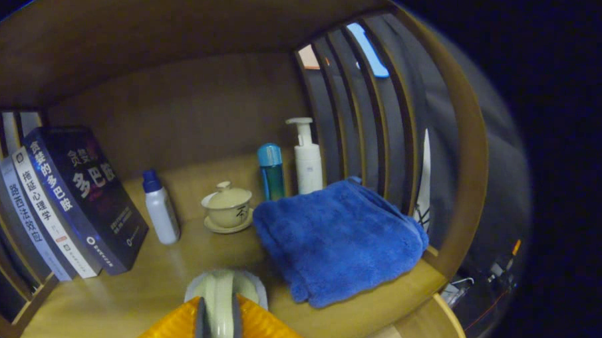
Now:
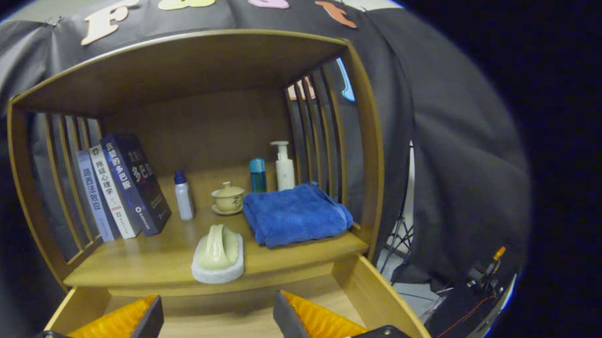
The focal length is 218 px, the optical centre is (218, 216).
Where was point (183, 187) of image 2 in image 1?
[157, 196]
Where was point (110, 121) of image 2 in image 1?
[55, 112]
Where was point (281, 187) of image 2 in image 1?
[306, 186]
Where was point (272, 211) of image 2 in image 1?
[315, 240]
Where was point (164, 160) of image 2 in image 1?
[130, 156]
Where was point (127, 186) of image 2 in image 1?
[67, 206]
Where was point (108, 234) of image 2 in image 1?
[61, 272]
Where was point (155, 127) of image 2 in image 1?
[113, 110]
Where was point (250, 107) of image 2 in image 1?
[248, 75]
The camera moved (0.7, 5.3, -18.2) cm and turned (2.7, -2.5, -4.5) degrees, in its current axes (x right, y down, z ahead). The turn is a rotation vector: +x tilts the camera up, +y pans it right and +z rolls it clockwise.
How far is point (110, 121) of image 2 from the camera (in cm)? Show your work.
Match in image 1: (55, 112)
Lens distortion: too large to triangulate
Depth ≈ 51.4 cm
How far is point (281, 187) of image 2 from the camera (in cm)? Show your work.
Match in image 1: (306, 186)
Lens distortion: too large to triangulate
Depth ≈ 52.0 cm
